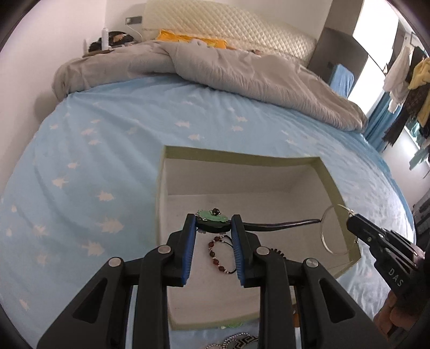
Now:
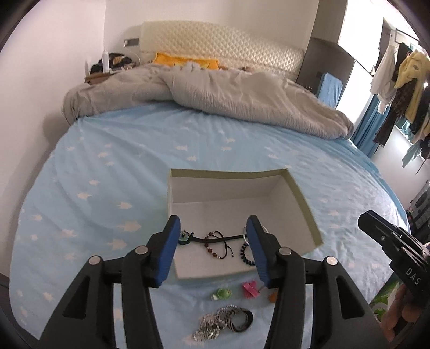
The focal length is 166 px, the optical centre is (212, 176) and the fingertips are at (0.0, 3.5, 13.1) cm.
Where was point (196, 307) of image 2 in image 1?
[197, 335]
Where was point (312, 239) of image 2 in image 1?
[346, 251]
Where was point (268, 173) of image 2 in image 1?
[297, 160]
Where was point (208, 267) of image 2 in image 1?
[213, 286]
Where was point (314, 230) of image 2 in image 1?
[351, 239]
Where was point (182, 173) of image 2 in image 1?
[181, 153]
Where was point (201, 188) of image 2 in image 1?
[208, 175]
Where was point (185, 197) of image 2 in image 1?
[185, 187]
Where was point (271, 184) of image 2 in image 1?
[295, 176]
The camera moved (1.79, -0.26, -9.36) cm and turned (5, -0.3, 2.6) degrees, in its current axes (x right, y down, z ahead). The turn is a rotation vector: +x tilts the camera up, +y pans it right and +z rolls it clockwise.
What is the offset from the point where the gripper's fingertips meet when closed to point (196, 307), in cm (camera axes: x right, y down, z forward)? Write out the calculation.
In image 1: (197, 335)
Lens distortion: too large to triangulate
Depth ≈ 21.2 cm
Right of the camera ≈ -2.7 cm
Down from the camera ≈ 22.0 cm
Offset = (right, down, depth) − fingertips = (-2.7, 22.0, 21.2) − (0.0, 3.5, 13.1) = (-2.7, 18.5, 8.1) cm
Is that point where the fingertips would close? no
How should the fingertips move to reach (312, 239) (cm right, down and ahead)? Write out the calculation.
In image 1: (346, 251)
Lens distortion: too large to triangulate
Depth ≈ 24.3 cm
Right of the camera ≈ 17.9 cm
Down from the camera ≈ 11.3 cm
Offset = (right, down, depth) − fingertips = (17.9, 11.3, 24.3) − (0.0, 3.5, 13.1) = (17.9, 7.8, 11.2) cm
Is that point where the fingertips would close? no
